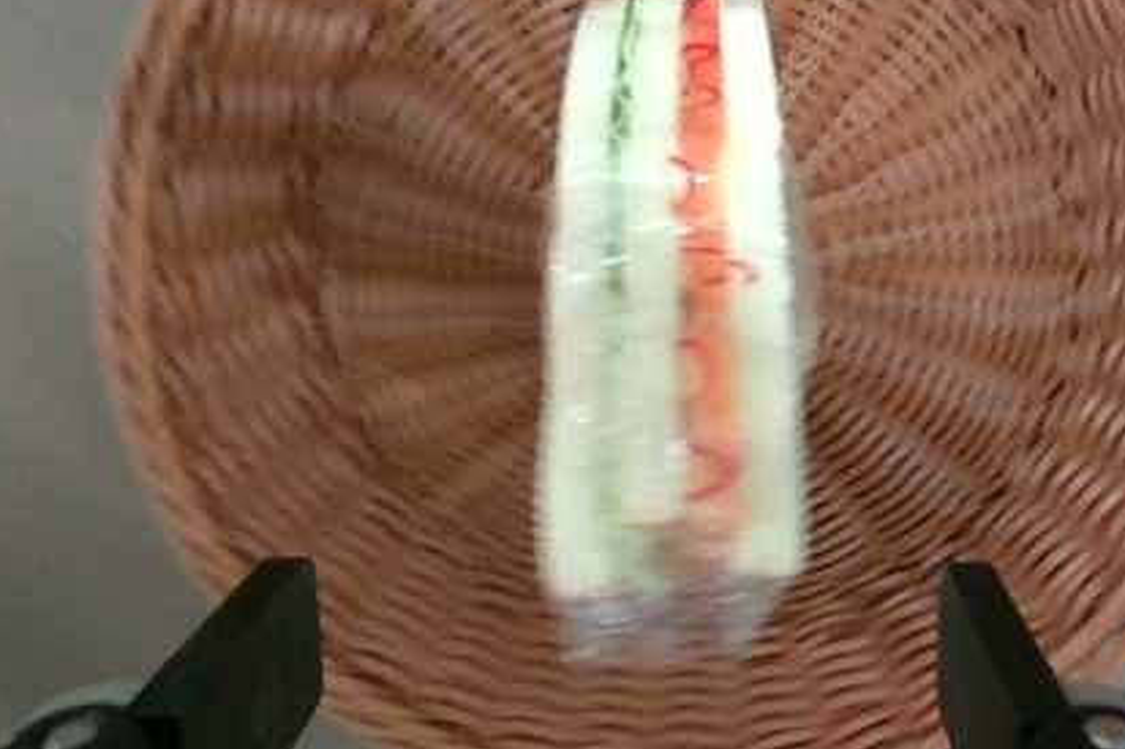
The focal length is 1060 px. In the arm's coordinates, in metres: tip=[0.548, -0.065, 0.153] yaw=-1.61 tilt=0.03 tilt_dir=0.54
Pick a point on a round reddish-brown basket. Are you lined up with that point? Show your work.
Round reddish-brown basket: at (1039, 129)
Where the gripper would land: (649, 511)
Error right in the picture ~ 0.101 m
Error up in the picture ~ 0.063 m
Picture right, in the arm's axes = (cos(yaw), sin(yaw)) = (cos(-1.61), sin(-1.61)) = (-0.039, -0.999)
Picture up, in the arm's axes = (-sin(yaw), cos(yaw)) = (0.999, -0.039)
Move = error right * picture right + error up * picture up = 0.101 * (-0.039, -0.999) + 0.063 * (0.999, -0.039) = (0.059, -0.103) m
Target = tip + move = (0.548, -0.065) + (0.059, -0.103) = (0.607, -0.168) m
Length of the move = sqrt(0.059**2 + (-0.103)**2) = 0.119 m
Lined up (within 0.02 m)? 0.119 >= 0.02, so no
